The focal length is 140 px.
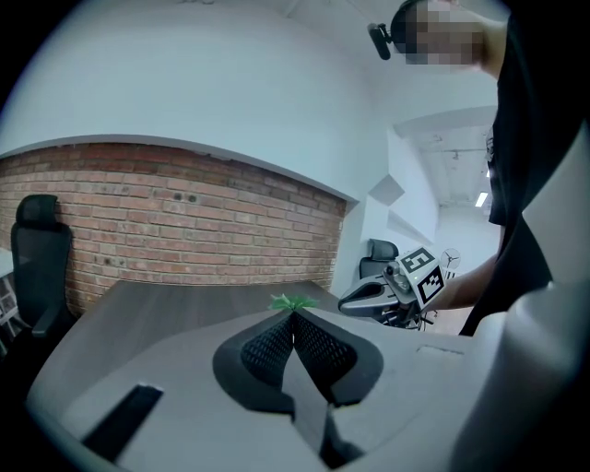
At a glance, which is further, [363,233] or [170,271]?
[363,233]

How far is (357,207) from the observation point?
100.8cm

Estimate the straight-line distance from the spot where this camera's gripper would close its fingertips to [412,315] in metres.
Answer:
0.232

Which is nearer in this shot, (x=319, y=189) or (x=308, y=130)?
(x=308, y=130)

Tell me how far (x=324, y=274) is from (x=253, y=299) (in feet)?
2.059

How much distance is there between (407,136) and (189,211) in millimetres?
1720

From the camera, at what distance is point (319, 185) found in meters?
0.813

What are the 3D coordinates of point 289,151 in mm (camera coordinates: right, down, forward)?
(-32, -424, 638)

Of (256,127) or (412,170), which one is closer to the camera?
(256,127)

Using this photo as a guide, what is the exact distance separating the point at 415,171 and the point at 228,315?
9.546 ft

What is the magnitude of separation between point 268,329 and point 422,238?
3633 millimetres

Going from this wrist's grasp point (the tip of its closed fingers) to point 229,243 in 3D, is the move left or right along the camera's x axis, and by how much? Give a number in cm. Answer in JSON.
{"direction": "left", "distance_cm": 35.0}

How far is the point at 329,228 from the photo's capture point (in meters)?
1.042

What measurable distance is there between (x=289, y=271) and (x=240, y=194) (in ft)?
1.838

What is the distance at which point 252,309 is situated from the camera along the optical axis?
1.804ft

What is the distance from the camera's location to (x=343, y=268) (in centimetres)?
105.1

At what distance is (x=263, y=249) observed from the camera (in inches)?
30.86

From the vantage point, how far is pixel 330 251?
1.079 metres

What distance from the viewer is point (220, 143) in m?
0.473

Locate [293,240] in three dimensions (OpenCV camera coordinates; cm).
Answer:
(-1.1, 2.9, 88.5)

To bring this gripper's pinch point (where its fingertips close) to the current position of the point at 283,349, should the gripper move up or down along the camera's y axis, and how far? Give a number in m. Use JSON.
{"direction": "down", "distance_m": 0.030}

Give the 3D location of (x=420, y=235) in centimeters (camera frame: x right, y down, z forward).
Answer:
(254.6, -0.2, 226.0)

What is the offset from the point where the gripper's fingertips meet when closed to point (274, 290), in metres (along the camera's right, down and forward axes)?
(-0.128, 0.264, 0.651)

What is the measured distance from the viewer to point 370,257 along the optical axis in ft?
2.992

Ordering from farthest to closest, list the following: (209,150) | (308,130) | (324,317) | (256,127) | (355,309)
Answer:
(308,130)
(256,127)
(209,150)
(355,309)
(324,317)

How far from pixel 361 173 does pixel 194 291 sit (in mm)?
1310

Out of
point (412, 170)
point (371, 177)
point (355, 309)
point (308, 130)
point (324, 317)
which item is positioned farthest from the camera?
point (412, 170)
